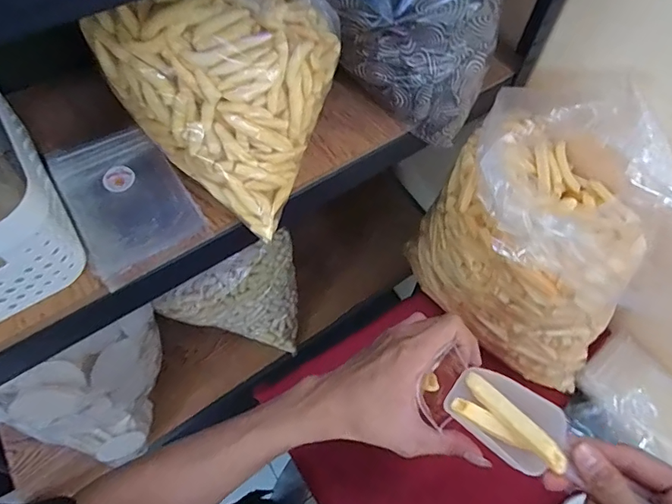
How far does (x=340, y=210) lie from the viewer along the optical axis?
3.509 ft

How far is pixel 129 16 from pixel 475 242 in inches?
16.55

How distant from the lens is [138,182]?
0.472 metres

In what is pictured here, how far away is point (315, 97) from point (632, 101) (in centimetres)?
35.5

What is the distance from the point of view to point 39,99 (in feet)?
1.754

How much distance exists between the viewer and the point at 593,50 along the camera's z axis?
481mm

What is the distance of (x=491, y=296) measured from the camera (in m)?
0.531

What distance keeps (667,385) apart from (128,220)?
28.50 inches

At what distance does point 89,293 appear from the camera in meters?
0.421

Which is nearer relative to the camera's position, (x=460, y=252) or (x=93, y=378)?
(x=460, y=252)

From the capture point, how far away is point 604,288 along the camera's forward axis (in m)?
0.455

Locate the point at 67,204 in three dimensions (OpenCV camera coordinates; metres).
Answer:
(-0.257, -0.049, 0.447)

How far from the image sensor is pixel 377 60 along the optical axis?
0.454 m

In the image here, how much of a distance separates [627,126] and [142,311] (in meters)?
0.689

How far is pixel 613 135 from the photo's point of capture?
49.5cm

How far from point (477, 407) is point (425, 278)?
0.337 metres

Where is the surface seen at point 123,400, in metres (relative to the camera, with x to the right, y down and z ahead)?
(-0.327, 0.226, 0.748)

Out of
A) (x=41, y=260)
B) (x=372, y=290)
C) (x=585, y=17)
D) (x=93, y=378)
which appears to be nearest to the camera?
(x=41, y=260)

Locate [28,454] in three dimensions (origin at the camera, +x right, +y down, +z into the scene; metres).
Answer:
(-0.521, 0.339, 0.841)

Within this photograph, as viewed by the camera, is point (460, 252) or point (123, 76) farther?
point (460, 252)

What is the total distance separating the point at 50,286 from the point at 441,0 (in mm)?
443

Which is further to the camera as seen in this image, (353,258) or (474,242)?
(353,258)

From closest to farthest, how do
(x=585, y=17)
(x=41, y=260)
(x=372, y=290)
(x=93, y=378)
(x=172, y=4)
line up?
(x=172, y=4) → (x=41, y=260) → (x=585, y=17) → (x=93, y=378) → (x=372, y=290)
